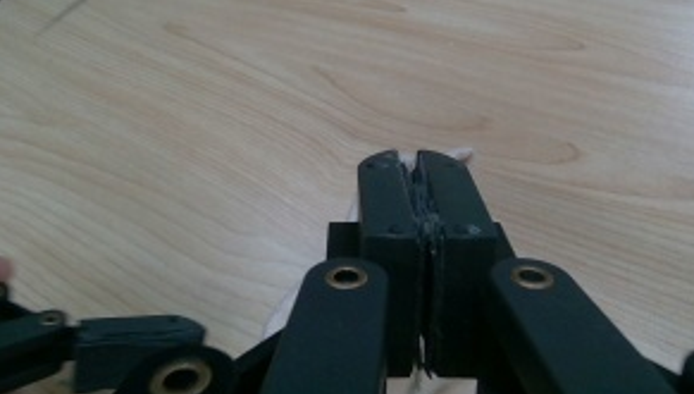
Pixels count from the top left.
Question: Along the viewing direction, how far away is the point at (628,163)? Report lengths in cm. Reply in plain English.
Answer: 20.7 centimetres, roughly.

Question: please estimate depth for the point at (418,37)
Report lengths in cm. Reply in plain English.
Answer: Its depth is about 27.1 centimetres.

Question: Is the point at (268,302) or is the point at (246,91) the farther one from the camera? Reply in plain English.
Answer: the point at (246,91)

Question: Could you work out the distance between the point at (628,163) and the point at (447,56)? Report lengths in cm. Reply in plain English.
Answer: Best guess: 10.1 centimetres.

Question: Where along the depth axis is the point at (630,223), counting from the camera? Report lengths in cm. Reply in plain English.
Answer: That's 19.4 centimetres.

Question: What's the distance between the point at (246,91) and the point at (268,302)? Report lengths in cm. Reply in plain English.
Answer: approx 12.1 centimetres

